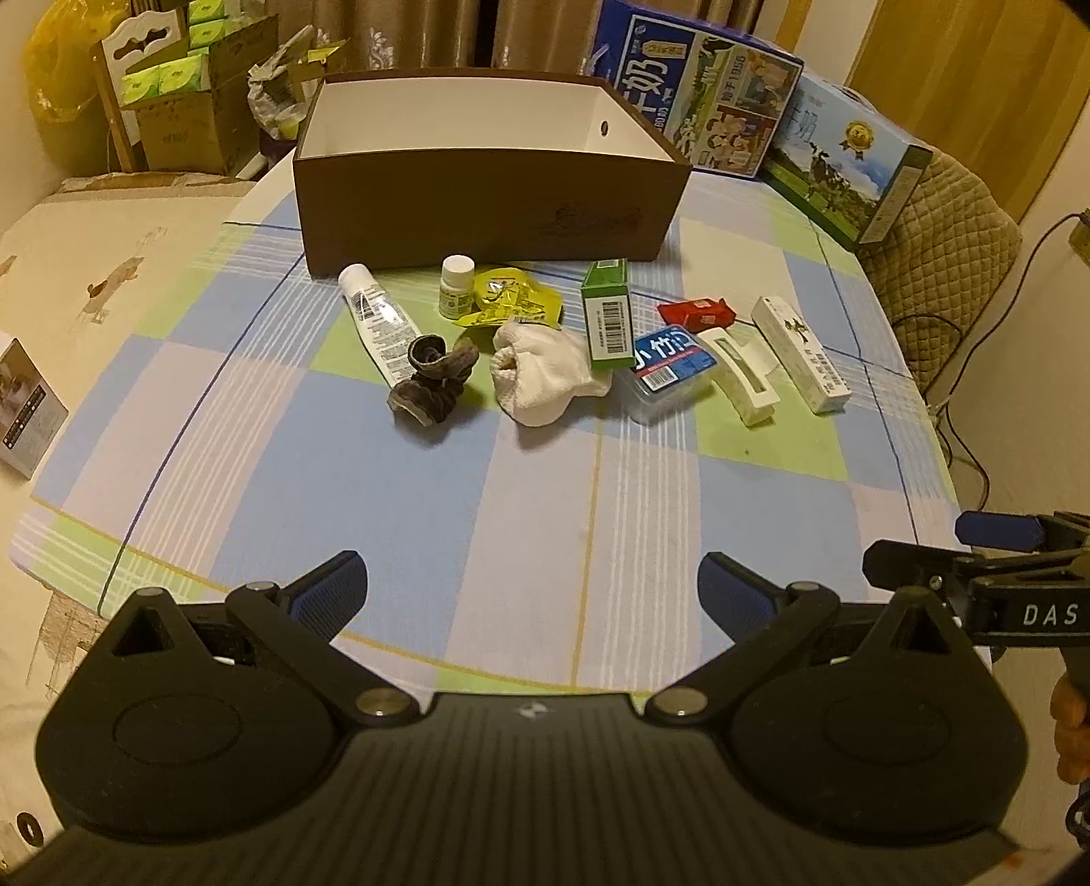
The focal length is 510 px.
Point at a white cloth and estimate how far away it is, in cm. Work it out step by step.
Position in the image: (539, 364)
Edge pixels: (521, 323), (565, 408)
Span in pixels = √((565 − 521)² + (408 − 323)²) = 96 px
Actual span ≈ 6.3 cm
Distance = focal length × actual span ÷ span in pixels = 510 × 6.3 ÷ 96 = 33.5 cm
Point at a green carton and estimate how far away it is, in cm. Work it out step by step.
Position in the image: (607, 306)
Edge pixels: (585, 316), (631, 312)
Span in pixels = √((631 − 585)² + (316 − 312)²) = 46 px
Actual span ≈ 2.9 cm
Distance = focal length × actual span ÷ span in pixels = 510 × 2.9 ÷ 46 = 32.2 cm
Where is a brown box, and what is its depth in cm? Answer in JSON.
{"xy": [414, 167], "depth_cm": 34.8}
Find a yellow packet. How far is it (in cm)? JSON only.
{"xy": [505, 294], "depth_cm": 39.6}
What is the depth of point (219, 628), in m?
0.08
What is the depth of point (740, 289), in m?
0.50
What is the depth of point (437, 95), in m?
0.50
